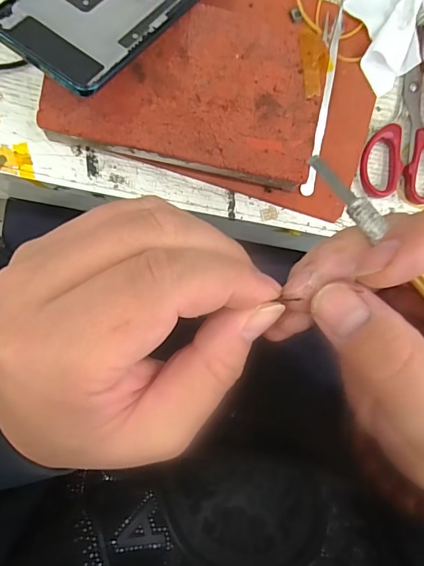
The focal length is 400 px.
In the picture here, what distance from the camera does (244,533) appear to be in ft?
0.662

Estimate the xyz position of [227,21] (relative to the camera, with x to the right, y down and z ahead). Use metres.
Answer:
(0.009, -0.165, 0.270)

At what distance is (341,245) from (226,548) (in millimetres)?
157

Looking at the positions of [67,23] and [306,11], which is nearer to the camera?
[67,23]

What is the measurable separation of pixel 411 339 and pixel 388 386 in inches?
0.66

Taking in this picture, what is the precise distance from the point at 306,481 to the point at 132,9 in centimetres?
30.3

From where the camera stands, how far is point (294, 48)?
27.6cm

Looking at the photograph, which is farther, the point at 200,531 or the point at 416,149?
the point at 416,149

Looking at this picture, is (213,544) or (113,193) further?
(113,193)

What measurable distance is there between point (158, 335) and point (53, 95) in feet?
0.693

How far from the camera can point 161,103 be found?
266 millimetres

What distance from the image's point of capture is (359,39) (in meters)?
0.311

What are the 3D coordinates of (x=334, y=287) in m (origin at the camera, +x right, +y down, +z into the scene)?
(0.041, 0.002, 0.138)

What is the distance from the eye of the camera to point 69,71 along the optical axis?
0.226m

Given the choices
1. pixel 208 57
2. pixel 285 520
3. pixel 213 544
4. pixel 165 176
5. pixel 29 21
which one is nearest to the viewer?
pixel 213 544

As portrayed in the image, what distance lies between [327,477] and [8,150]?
30.3 centimetres

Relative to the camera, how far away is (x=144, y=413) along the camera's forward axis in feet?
0.440

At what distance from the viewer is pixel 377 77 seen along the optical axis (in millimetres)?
312

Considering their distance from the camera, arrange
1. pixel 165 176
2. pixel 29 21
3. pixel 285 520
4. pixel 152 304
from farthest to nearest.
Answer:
pixel 165 176 > pixel 29 21 > pixel 285 520 > pixel 152 304

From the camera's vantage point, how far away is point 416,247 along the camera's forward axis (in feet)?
0.404

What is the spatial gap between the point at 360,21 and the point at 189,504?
1.120 ft

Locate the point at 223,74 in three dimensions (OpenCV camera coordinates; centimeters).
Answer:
(0.6, -13.3, 27.0)

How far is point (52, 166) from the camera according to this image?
11.19 inches
